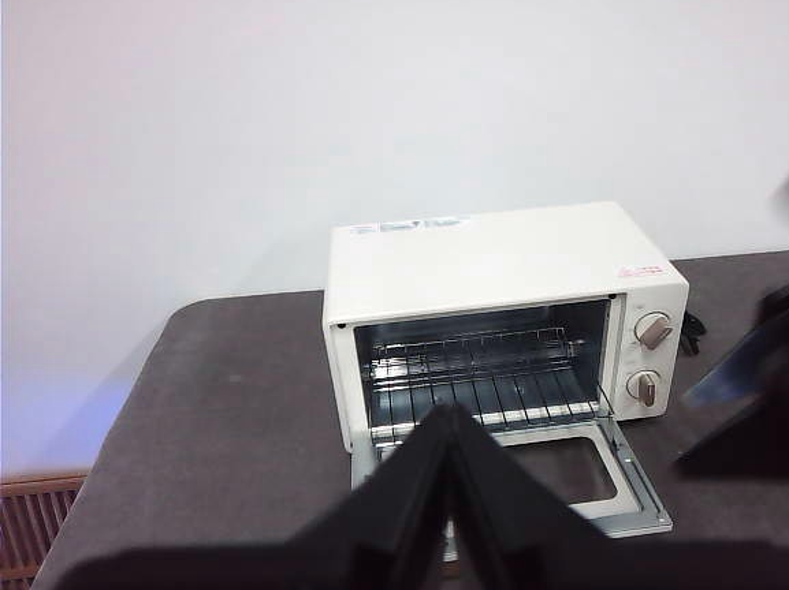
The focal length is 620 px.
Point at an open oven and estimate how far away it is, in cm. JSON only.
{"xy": [498, 324], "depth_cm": 82.1}
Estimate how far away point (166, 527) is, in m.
0.638
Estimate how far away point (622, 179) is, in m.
0.977
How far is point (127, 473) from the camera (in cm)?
70.3
